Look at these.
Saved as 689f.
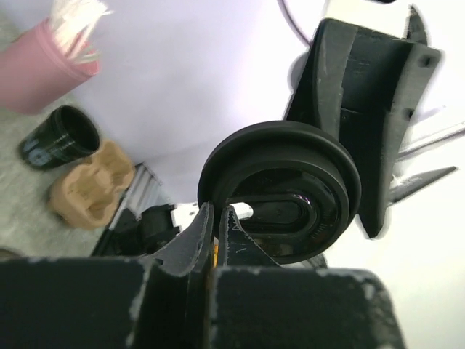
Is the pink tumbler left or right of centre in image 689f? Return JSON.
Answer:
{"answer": "left"}
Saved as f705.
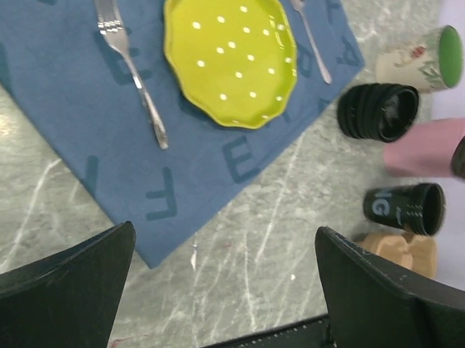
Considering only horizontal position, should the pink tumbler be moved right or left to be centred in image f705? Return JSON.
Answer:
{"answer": "left"}
